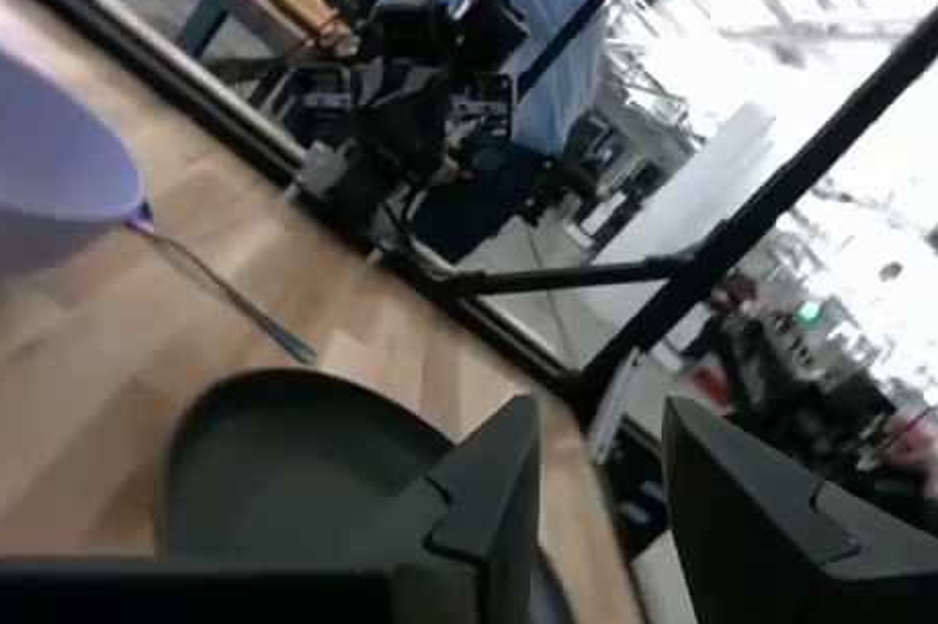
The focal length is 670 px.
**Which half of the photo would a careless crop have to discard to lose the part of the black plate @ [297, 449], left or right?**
left

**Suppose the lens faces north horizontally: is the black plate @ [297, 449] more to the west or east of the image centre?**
west

